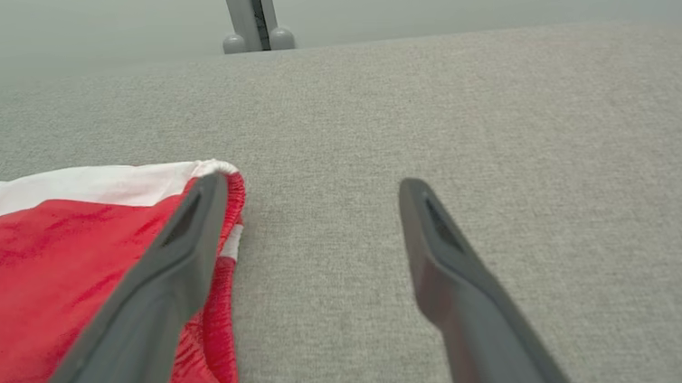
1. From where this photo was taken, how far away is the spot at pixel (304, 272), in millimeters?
Its depth is about 226 mm.
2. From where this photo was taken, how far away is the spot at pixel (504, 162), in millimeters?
Its depth is about 267 mm.
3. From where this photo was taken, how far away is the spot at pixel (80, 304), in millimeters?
Its depth is about 212 mm.
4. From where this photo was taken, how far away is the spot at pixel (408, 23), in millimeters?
Its depth is about 683 mm.
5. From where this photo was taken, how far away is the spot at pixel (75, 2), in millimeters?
Its depth is about 649 mm.
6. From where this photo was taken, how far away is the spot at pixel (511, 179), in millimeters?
Its depth is about 257 mm.
